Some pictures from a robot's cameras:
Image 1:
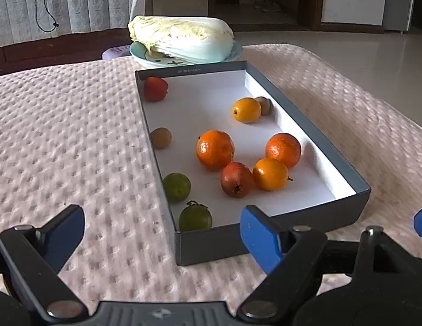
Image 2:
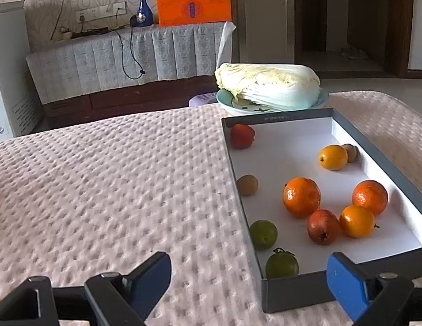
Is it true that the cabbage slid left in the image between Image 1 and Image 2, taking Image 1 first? no
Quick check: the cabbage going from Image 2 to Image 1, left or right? left
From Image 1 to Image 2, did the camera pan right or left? left
